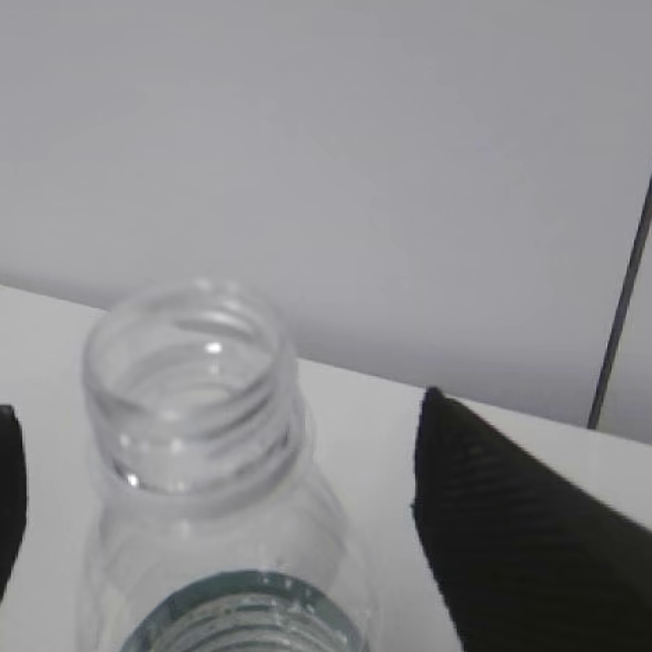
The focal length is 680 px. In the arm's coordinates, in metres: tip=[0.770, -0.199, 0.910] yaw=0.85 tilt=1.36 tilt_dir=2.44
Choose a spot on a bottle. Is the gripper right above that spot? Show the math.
Bottle: at (220, 548)
Spot straight below the gripper: (245, 648)
Error right in the picture ≈ -0.011 m
Error up in the picture ≈ 0.076 m
Picture right, in the arm's axes = (cos(yaw), sin(yaw)) = (cos(0.85), sin(0.85)) = (0.660, 0.751)
Picture up, in the arm's axes = (-sin(yaw), cos(yaw)) = (-0.751, 0.660)
Move = error right × picture right + error up × picture up = -0.011 × (0.660, 0.751) + 0.076 × (-0.751, 0.660) = (-0.064, 0.042) m
Target = tip + move = (0.770, -0.199) + (-0.064, 0.042) = (0.706, -0.157) m
Distance to move = √((-0.064)² + 0.042²) = 0.077 m
Lined up (within 0.02 m)? 0.077 ≥ 0.02, so no
